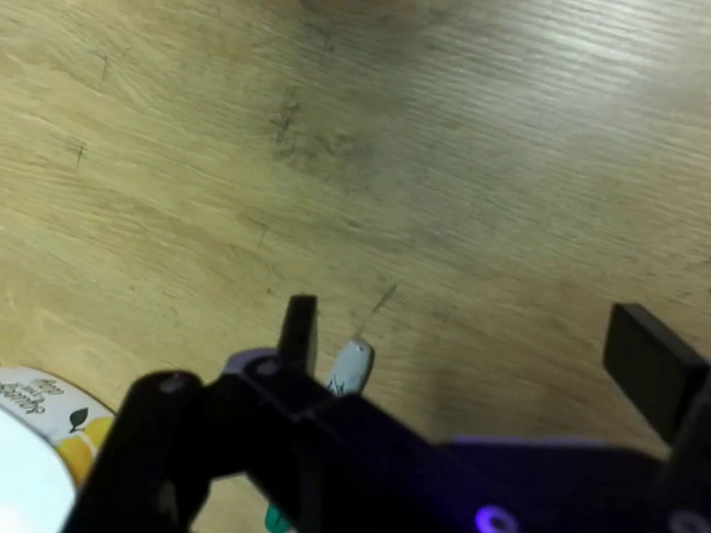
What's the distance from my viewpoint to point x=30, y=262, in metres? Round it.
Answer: Roughly 0.40 m.
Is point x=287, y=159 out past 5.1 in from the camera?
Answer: Yes.
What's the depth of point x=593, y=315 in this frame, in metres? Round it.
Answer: Roughly 0.28 m.
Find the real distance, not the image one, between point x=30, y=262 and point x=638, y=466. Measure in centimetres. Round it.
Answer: Roughly 42 cm.
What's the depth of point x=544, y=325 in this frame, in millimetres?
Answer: Roughly 286 mm.
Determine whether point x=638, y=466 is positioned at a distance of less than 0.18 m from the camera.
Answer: Yes.
